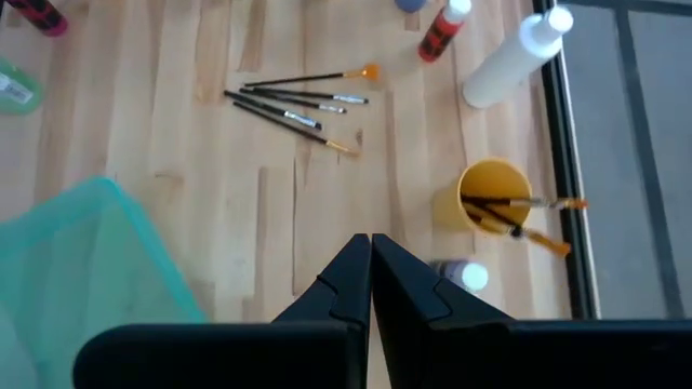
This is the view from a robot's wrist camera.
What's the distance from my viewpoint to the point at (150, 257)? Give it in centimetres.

40.1 centimetres

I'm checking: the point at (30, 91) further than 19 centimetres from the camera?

yes

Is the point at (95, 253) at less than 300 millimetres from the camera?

no

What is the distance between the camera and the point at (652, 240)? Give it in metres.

1.431 metres

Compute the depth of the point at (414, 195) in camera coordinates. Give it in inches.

18.0 inches

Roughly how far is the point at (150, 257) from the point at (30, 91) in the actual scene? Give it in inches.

9.3 inches

